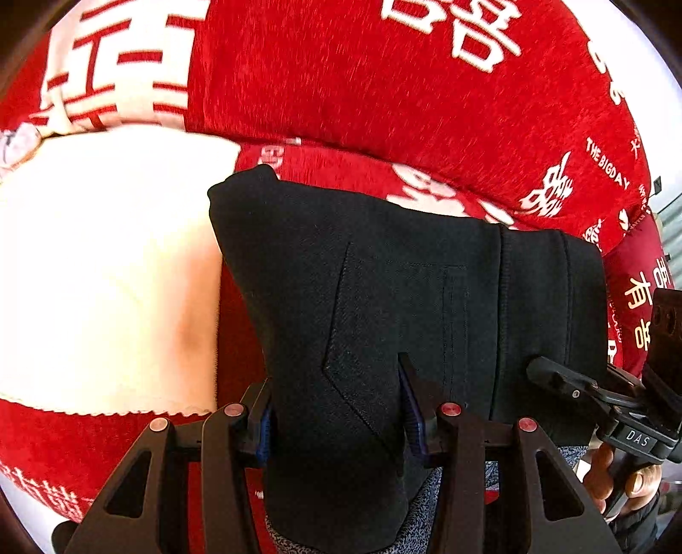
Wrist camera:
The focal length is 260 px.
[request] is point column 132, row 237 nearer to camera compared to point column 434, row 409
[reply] No.
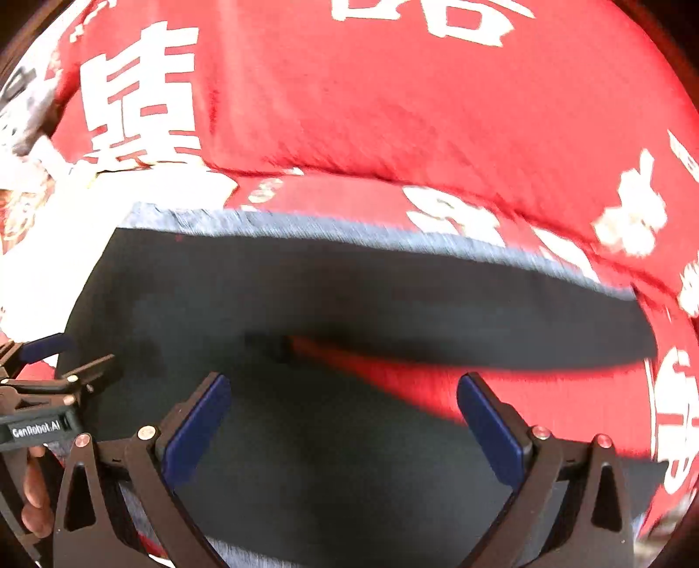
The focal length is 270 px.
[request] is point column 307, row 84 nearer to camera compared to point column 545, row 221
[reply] Yes.
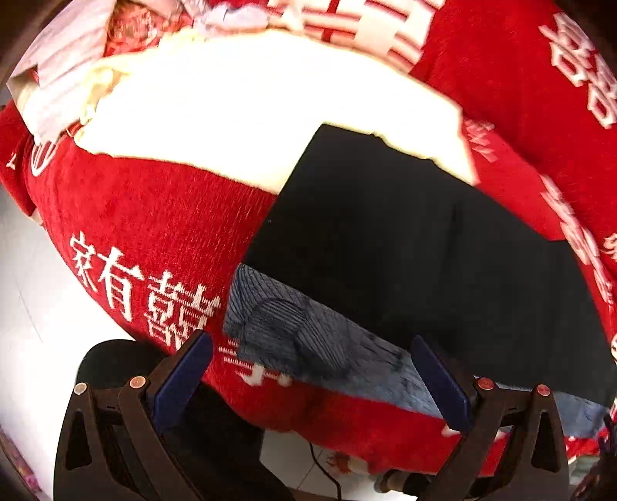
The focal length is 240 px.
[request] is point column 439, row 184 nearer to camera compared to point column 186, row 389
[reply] No.
